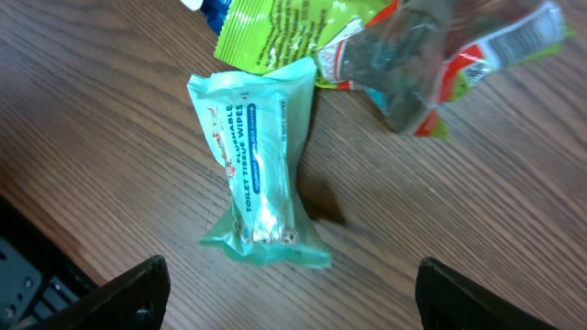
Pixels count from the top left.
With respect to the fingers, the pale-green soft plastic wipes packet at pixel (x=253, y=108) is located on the left.
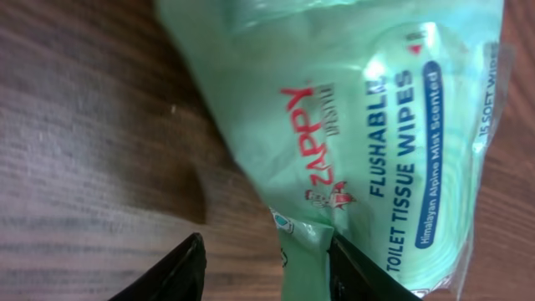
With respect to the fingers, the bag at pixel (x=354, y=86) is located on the right.
